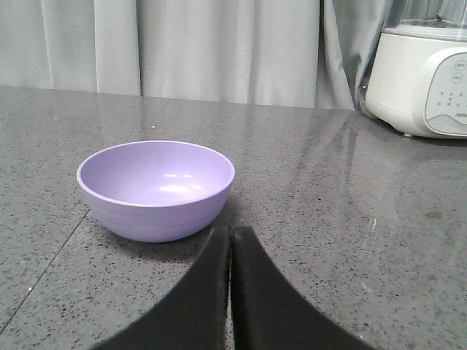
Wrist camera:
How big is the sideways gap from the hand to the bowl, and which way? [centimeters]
Something like 7.8 cm left.

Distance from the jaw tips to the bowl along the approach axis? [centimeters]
Estimated 22.4 cm.

